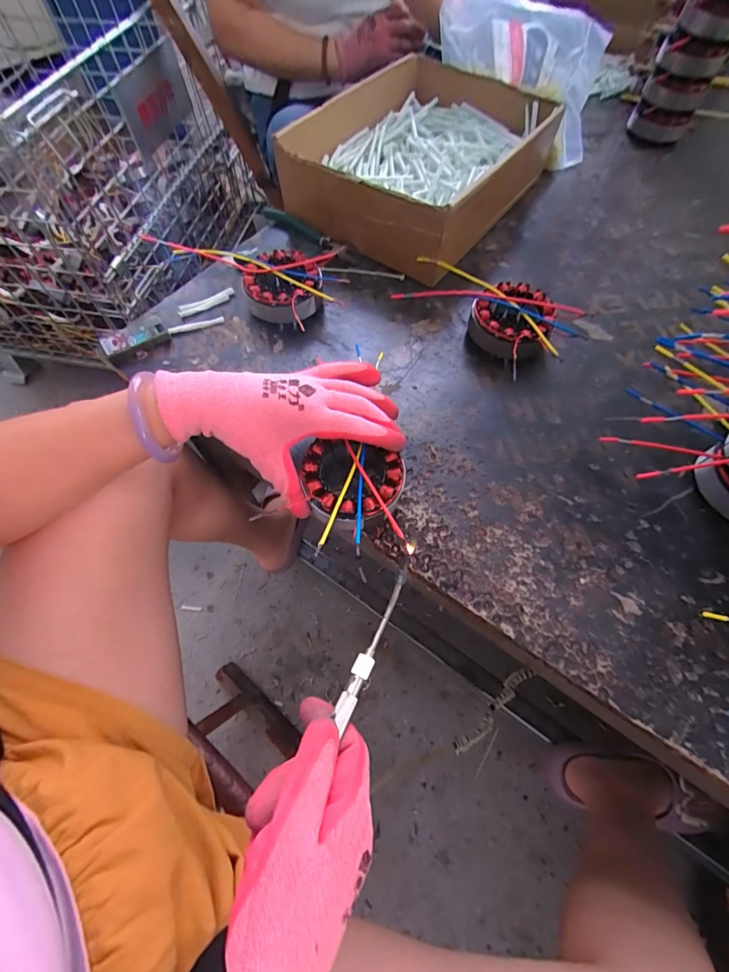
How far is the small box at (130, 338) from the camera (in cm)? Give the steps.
Edges: (102, 352), (167, 329)
Actual size ≈ 7.7 cm
Size in pixels = √((167 − 102)² + (352 − 329)²) = 69 px
Focal length ≈ 400 px
Distance from the camera = focal length × actual size ÷ size in pixels = 400 × 7.7 ÷ 69 = 44.6 cm
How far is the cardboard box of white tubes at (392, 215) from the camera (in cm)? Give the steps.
Edges: (284, 129), (493, 226)
Actual size ≈ 31.8 cm
Size in pixels = √((493 − 284)² + (226 − 129)²) = 230 px
Distance from the camera = focal length × actual size ÷ size in pixels = 400 × 31.8 ÷ 230 = 55.3 cm
